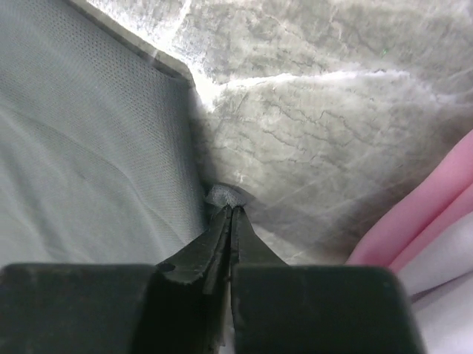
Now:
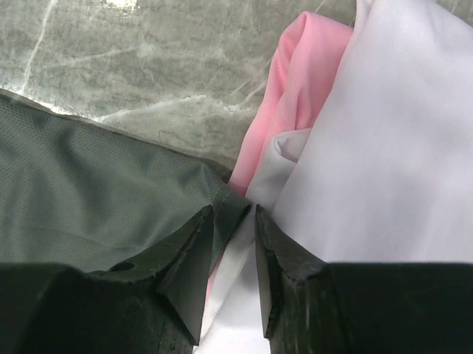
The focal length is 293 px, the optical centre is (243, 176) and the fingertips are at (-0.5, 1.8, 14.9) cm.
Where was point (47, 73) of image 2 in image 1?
[208, 12]
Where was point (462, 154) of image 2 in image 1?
out of view
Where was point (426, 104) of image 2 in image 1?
out of view
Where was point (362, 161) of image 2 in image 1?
out of view
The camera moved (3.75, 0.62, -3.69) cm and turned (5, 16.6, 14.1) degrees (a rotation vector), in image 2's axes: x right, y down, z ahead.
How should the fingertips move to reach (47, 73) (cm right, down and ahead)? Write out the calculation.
In image 1: (208, 12)
Lens distortion: small
With the camera's turn undone = (208, 12) rotated by (-5, -16.6, -14.1) degrees = (81, 54)
Parallax in x = 81 - 47 = 34 px
Pixels from centre = 81 - 243 = -162 px
Depth = (focal length * move right - pixels from centre * move ahead) / parallax = (293 * 3.75 - (-162) * (-3.69)) / 34 = (1098.75 - 597.78) / 34 = 500.97 / 34 = 14.7 cm
Right of the camera = (x - centre x) * depth / focal length = (47 - 243) * 14.7 / 293 = -9.8 cm
Down from the camera = (y - centre y) * depth / focal length = (73 - 176) * 14.7 / 293 = -5.2 cm
From the fingertips = (right, down, depth) - fingertips = (-9.8, -5.2, 14.7) - (-0.5, 1.8, 14.9) = (-9.3, -7.0, -0.2) cm
If I closed now, would that point be between the fingertips? no
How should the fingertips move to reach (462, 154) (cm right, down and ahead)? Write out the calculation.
In image 1: out of view, so can't triangulate
Depth by eye: about 14.9 cm
Right of the camera: about 11.3 cm
Down from the camera: about -1.1 cm
From the fingertips = (right, down, depth) - fingertips = (11.3, -1.1, 14.9) - (-0.5, 1.8, 14.9) = (11.8, -2.9, 0.0) cm
If I closed now, would that point be between the fingertips? no
